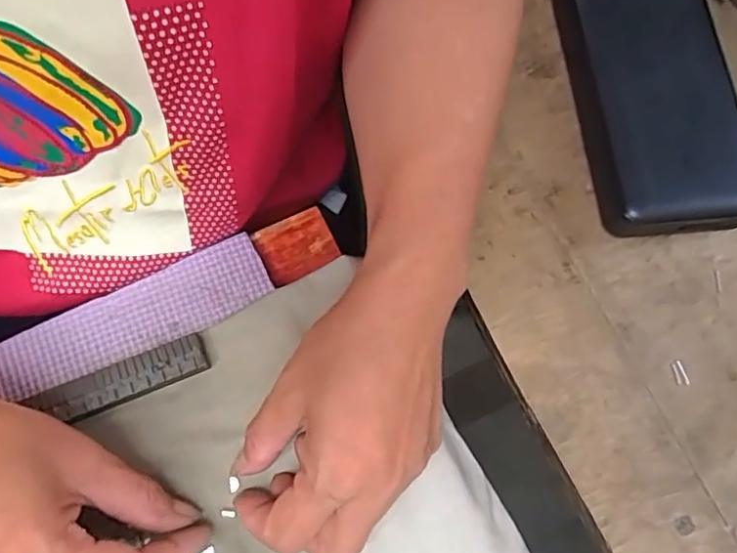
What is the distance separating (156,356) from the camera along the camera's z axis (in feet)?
0.942

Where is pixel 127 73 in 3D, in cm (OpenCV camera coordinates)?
(-9.0, -7.6, 22.1)

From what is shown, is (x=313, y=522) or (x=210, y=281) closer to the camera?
(x=313, y=522)

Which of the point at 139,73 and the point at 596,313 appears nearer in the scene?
the point at 139,73

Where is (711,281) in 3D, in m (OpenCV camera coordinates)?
(0.170, 0.003, 0.292)

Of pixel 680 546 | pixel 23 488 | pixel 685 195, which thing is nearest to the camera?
pixel 23 488

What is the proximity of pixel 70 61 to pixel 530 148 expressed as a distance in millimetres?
217

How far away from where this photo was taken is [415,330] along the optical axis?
23.9 centimetres

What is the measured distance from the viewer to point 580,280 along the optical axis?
289 millimetres

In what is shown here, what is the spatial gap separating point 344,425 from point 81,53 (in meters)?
0.166

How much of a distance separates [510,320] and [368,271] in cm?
8.2

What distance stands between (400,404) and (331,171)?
18.9 cm

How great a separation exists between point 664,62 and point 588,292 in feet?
0.418

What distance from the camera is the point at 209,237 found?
1.031 feet

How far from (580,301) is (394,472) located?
12.5 centimetres

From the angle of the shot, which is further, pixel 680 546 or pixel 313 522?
pixel 680 546

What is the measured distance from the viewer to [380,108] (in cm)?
26.4

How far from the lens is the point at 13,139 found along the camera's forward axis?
246 mm

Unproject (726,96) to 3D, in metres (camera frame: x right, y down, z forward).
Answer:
(0.182, -0.091, 0.302)

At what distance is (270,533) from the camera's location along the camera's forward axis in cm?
23.2

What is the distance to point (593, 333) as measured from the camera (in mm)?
281

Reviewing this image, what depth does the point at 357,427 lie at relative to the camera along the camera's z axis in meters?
0.223

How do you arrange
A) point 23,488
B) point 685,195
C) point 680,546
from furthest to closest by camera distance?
1. point 685,195
2. point 680,546
3. point 23,488
